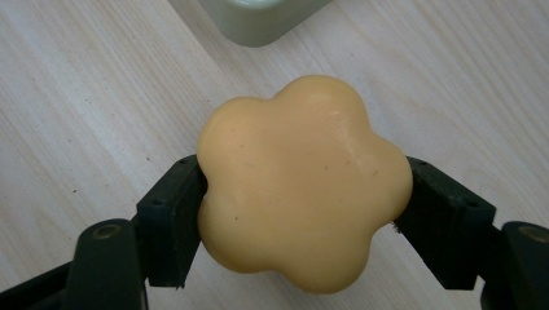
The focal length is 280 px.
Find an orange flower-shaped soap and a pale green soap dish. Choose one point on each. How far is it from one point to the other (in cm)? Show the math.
Orange flower-shaped soap: at (310, 177), depth ≈ 7.3 cm
Pale green soap dish: at (253, 22), depth ≈ 12.7 cm
Difference across the image ≈ 6.9 cm
Depth difference = 12.7 − 7.3 = 5.4 cm
Distance = √(difference across the image² + depth difference²) = √(6.9² + 5.4²) = 8.8 cm
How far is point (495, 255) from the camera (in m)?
0.064
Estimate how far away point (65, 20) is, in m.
0.142
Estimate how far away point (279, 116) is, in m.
0.075
